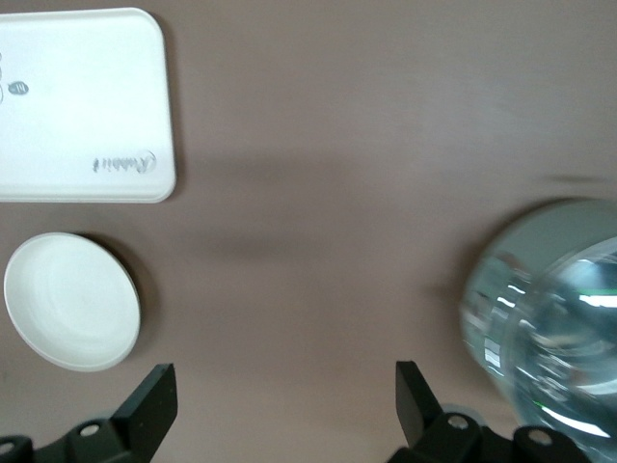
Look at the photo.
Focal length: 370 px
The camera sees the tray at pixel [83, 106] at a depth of 447 mm.
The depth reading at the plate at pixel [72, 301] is 521 mm.
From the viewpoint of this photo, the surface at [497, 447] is 99 mm away.
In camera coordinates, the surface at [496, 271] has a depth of 383 mm.
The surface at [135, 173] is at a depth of 458 mm.
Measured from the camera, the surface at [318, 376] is 498 mm away.
